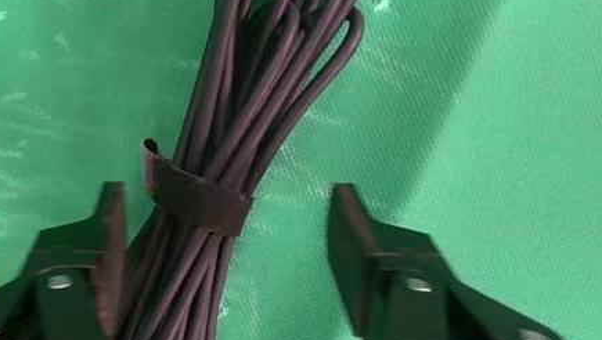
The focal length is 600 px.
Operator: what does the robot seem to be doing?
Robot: Probably picking up a bundled cable
Operator: In the actual world, point (379, 125) is how far from point (220, 246)? Measure in centimetres.
Robot: 5.9 centimetres
Operator: How far away from the viewer does the strap at pixel (197, 196) sit? Measure in centimetres.
Robot: 14.9 centimetres
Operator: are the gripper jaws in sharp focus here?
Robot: No, the jaws at the bottom look blurry.
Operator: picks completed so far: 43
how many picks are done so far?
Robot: 43 picks
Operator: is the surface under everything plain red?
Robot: No, the surface is green.
Operator: Is point (211, 335) nearer to the camera than point (485, 329), or the other way round?
Robot: Point (485, 329)
Operator: how far is it the strap at pixel (197, 196) to point (211, 335)
Measure in centimetres.
Robot: 4.5 centimetres
